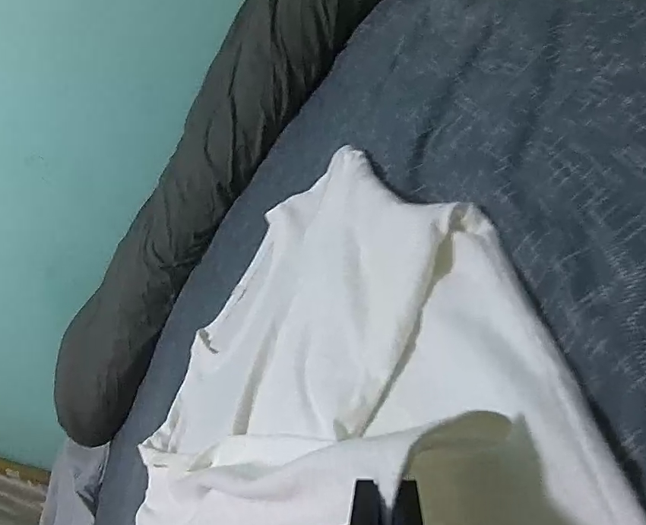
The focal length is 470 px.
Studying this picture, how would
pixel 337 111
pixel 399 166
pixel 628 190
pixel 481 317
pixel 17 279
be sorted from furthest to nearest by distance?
pixel 17 279
pixel 337 111
pixel 399 166
pixel 481 317
pixel 628 190

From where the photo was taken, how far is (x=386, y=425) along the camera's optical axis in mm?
193

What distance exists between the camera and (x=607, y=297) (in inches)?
5.07

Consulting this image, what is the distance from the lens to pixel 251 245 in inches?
24.22

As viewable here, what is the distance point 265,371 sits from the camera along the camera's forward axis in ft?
1.09

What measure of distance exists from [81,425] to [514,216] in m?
1.36

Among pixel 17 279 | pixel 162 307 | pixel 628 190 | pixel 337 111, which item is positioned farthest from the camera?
pixel 17 279

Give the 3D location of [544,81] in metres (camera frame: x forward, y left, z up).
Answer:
(0.215, -0.111, 0.102)

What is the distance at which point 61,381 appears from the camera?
1198mm

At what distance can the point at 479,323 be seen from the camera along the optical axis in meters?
0.17

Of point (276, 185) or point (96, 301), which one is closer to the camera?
point (276, 185)

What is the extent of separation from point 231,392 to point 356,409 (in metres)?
0.22

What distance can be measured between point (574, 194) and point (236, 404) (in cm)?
27.3

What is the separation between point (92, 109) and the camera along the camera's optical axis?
1.03m

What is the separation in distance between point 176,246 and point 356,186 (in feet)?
2.37

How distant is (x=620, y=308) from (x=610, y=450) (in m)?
0.04

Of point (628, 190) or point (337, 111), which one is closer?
point (628, 190)

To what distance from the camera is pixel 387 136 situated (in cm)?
36.9

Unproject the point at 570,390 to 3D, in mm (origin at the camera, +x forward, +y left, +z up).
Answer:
(119, -73, -35)

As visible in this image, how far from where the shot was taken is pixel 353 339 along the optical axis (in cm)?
23.9

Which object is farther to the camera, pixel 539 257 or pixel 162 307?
pixel 162 307

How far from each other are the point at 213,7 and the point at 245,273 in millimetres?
724

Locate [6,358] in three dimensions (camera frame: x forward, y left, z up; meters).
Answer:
(1.408, 1.175, -0.268)
